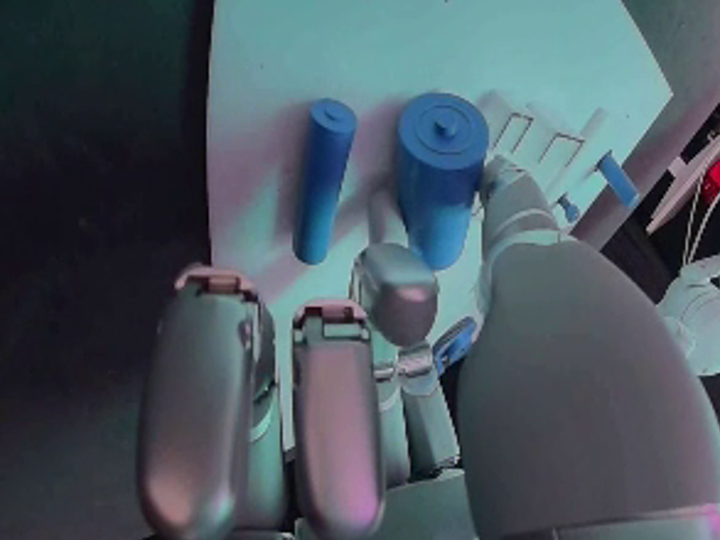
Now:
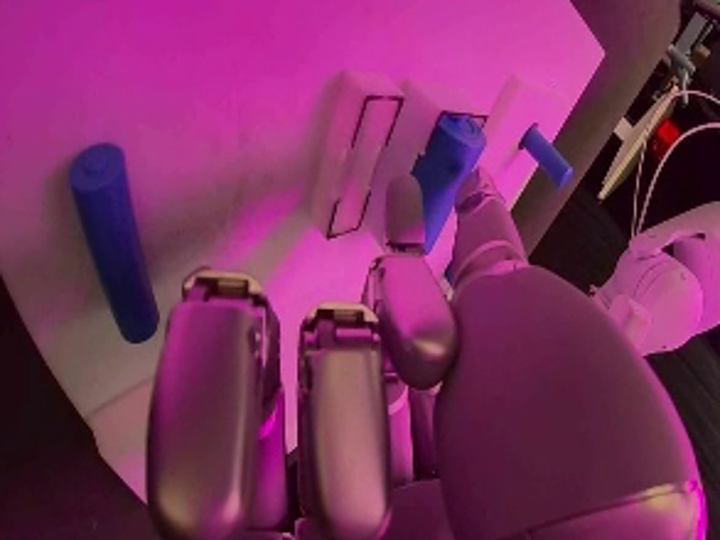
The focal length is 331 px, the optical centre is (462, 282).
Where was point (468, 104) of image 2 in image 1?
[569, 128]
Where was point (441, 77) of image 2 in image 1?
[552, 102]
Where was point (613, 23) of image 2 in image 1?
[681, 69]
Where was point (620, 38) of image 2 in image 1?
[685, 80]
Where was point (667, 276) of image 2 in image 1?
[712, 305]
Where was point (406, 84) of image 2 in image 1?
[530, 106]
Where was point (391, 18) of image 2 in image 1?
[532, 53]
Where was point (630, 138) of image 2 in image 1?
[682, 176]
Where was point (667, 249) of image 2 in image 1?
[714, 280]
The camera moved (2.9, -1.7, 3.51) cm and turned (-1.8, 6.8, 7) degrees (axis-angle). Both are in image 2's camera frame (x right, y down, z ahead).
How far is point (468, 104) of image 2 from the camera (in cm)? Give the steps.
Same point in image 1: (569, 128)
Lens distortion: too large to triangulate
Depth by eye ≈ 14.5 cm
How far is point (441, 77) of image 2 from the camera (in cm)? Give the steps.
Same point in image 1: (552, 102)
Lens distortion: too large to triangulate
Depth by eye ≈ 13.7 cm
